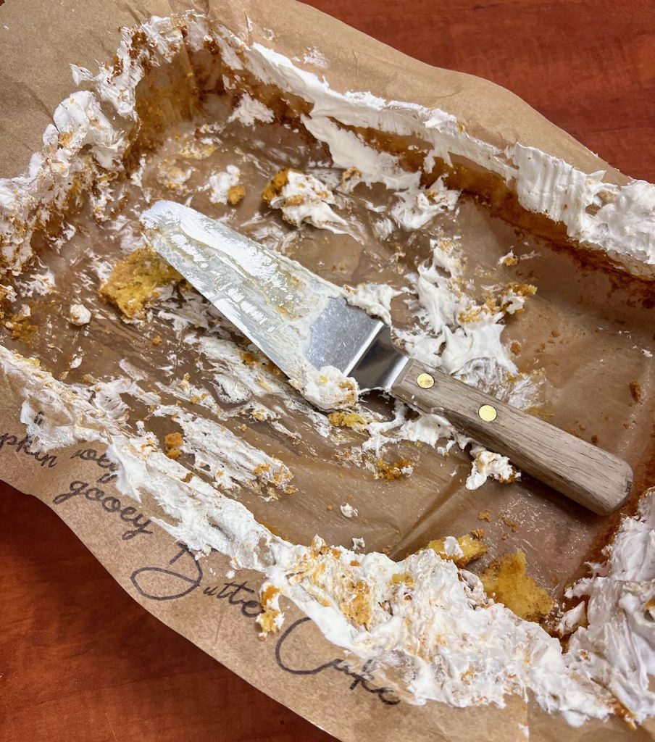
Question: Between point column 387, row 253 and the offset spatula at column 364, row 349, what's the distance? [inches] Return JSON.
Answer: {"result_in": 2.3}

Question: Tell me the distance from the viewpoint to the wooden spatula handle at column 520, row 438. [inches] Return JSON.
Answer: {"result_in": 11.1}

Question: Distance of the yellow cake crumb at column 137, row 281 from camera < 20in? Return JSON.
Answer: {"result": true}

